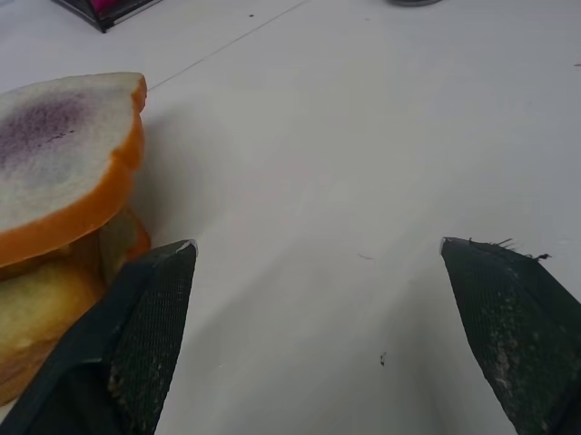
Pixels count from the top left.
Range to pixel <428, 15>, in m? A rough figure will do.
It's 0.29 meters away.
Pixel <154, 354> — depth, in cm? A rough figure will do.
It's roughly 7 centimeters from the lens.
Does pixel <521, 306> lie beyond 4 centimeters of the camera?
Yes
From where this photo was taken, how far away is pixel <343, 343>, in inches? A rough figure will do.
Its depth is about 6 inches.
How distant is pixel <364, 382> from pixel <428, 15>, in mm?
Around 287 millimeters, point to point.
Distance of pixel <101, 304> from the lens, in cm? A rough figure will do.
The depth is 6 centimeters.
